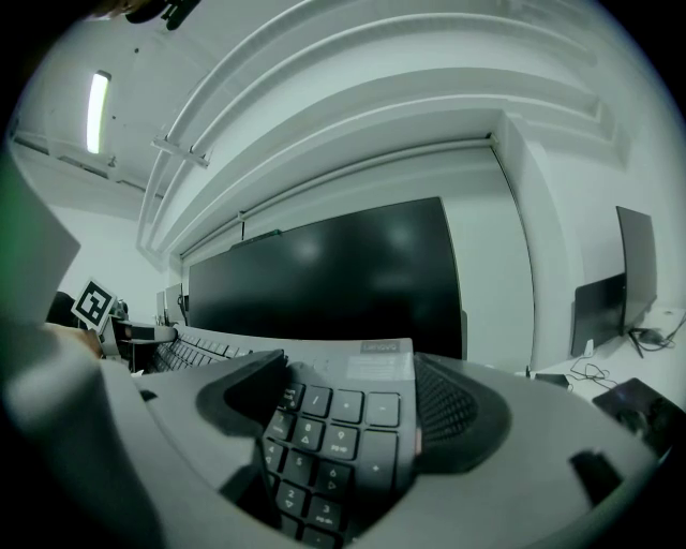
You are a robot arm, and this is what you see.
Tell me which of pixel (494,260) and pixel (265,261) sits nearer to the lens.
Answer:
pixel (265,261)
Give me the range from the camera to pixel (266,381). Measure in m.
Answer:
0.068 metres
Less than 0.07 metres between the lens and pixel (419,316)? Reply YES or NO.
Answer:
NO
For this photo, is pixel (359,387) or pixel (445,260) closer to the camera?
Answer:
pixel (359,387)
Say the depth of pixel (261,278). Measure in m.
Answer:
0.225 metres
